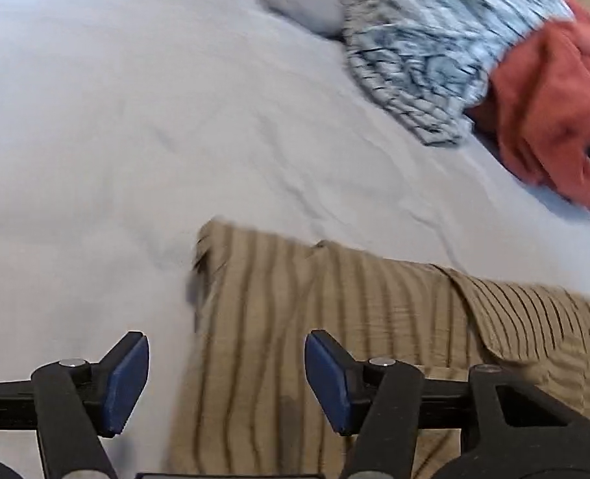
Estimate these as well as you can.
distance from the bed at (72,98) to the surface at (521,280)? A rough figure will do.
Best guess: 42cm.

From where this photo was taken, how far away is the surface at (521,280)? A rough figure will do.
Roughly 41cm.

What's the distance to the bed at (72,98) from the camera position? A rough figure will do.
Estimated at 34cm.

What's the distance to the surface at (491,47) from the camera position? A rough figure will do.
61cm or so.

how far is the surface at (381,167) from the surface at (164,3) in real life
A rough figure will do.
That's roughly 39cm.

